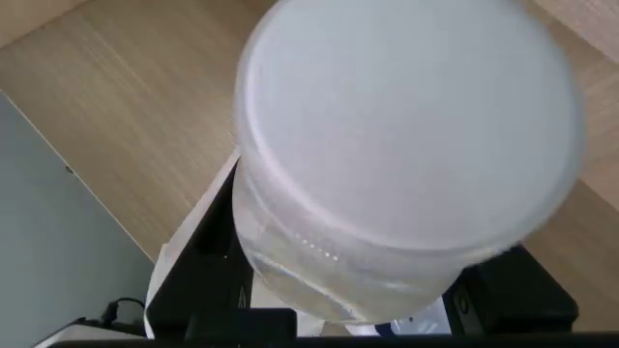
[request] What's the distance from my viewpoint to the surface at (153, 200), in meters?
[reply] It's about 0.361 m away.
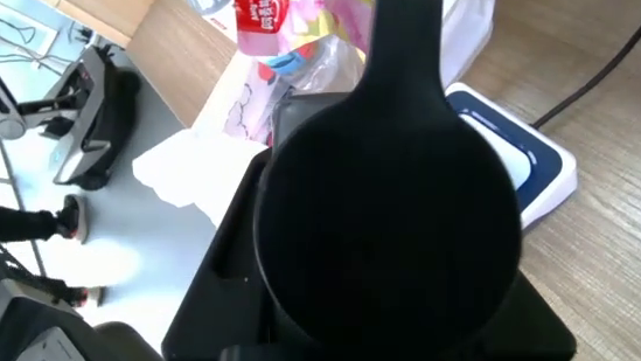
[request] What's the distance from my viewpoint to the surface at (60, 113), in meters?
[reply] It's about 1.762 m away.
